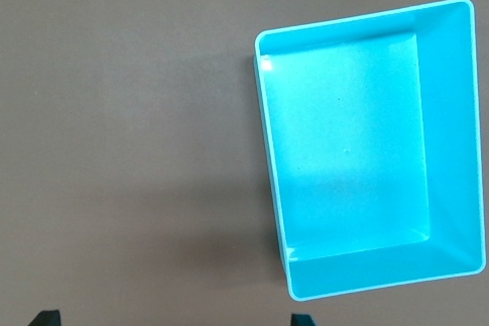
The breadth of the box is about 24.5cm.
